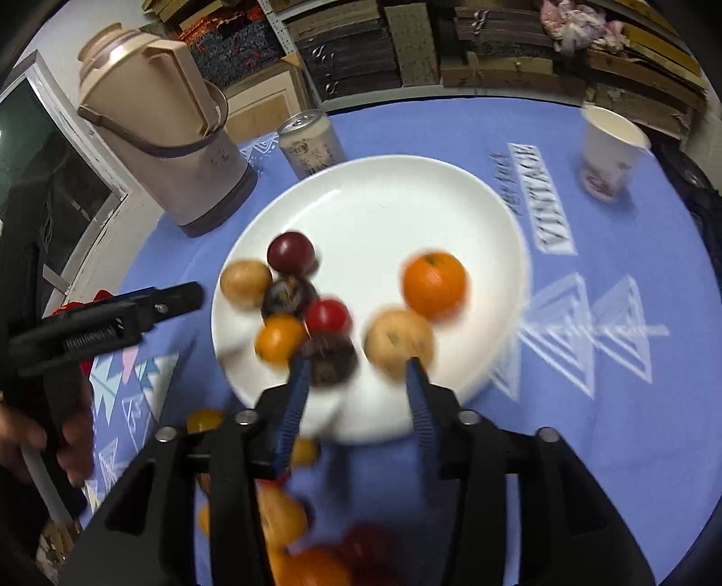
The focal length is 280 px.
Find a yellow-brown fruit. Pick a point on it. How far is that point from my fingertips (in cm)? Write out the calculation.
Where the fingertips would meet: pixel (358, 373), depth ≈ 12.9 cm
Yellow-brown fruit: pixel (400, 341), depth ≈ 15.3 cm
Forward = object depth - fingertip depth = 15.3 - 12.9 = 2.4 cm
Right of the fingertips ≈ 2.3 cm
Down from the fingertips ≈ -1.2 cm
Total distance = √(forward² + right² + down²) = √(2.4² + 2.3² + (-1.2)²) = 3.5 cm
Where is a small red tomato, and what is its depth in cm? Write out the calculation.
Position in the image: (328, 316)
Edge pixels: (305, 317), (350, 315)
Span in the image = √((350 - 305)² + (317 - 315)²) = 45 px
Real span ≈ 3.1 cm
Depth = focal length · real span / span in the image = 280 · 3.1 / 45 = 19.3 cm
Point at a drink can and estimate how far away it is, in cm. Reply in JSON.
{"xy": [309, 144], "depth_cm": 25.5}
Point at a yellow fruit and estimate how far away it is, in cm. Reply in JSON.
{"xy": [246, 283], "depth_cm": 20.9}
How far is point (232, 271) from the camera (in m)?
0.21
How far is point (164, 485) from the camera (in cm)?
4.4
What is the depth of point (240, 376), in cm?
18.5
